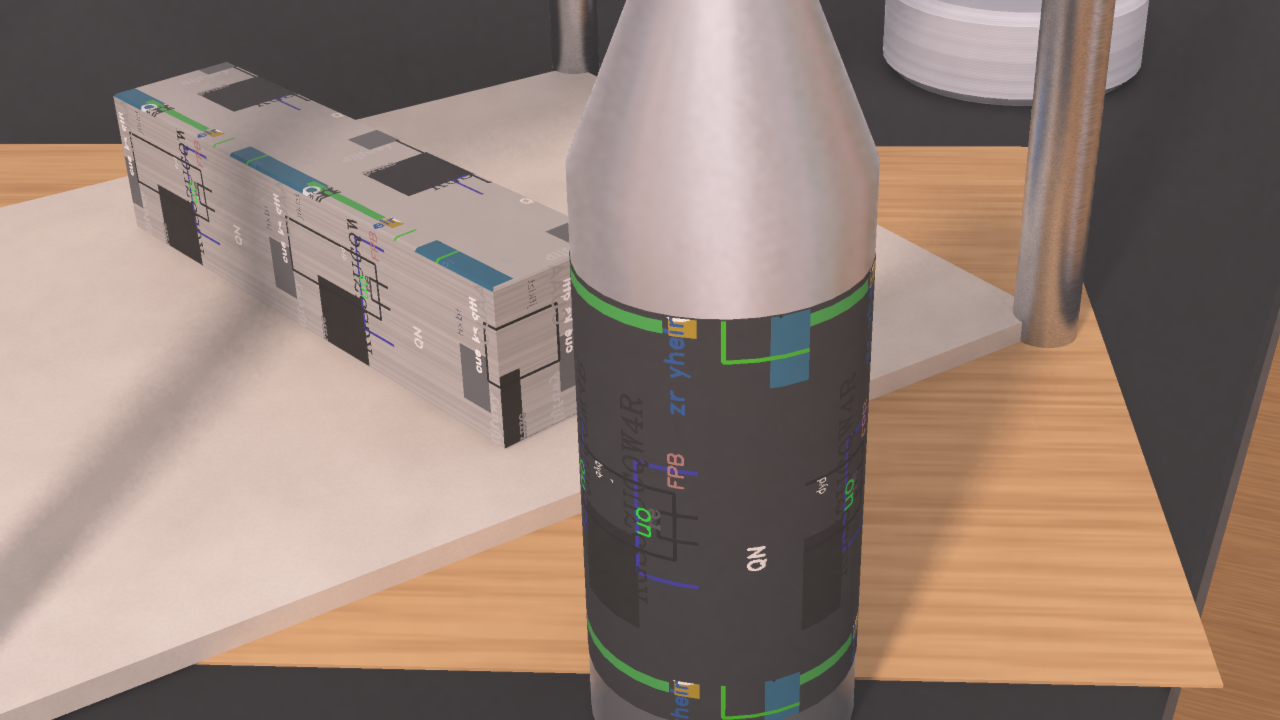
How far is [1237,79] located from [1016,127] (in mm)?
100

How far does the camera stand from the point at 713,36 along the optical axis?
0.27 m

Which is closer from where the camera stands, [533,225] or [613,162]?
[613,162]

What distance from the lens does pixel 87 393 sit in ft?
1.48

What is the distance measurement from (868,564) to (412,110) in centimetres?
29.9

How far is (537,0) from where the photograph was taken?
74.8cm

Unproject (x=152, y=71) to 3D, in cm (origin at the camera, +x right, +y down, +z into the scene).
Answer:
(-19.2, -11.3, 68.2)

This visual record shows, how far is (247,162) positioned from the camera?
469 millimetres

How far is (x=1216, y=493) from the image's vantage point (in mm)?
411

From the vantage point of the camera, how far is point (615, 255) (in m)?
0.28

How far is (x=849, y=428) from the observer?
0.30m

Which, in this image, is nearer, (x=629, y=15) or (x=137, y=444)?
(x=629, y=15)

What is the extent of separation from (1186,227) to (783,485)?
0.29 m

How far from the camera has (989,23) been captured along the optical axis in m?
0.61

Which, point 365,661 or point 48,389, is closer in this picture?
point 365,661

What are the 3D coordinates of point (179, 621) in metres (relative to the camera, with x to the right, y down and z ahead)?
(-0.097, 0.055, 0.367)

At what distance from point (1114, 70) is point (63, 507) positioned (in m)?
0.40
